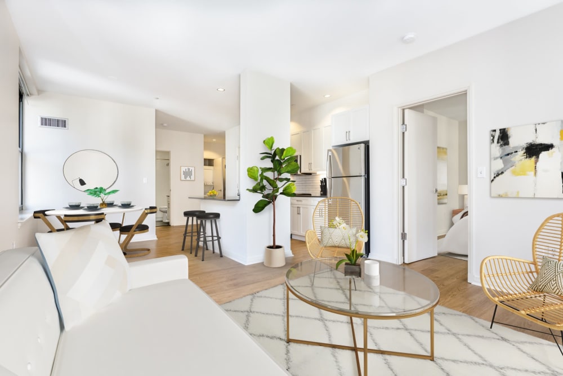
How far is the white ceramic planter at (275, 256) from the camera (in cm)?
356.1
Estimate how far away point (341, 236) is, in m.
2.875
